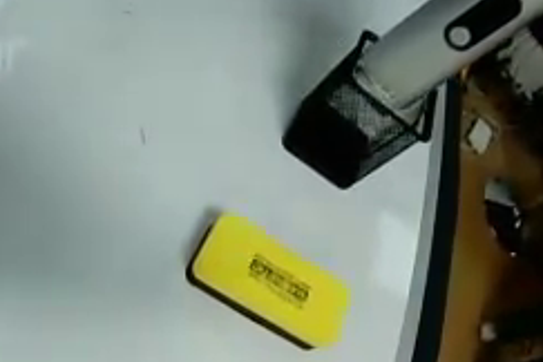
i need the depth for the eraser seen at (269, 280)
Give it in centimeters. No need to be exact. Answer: 31
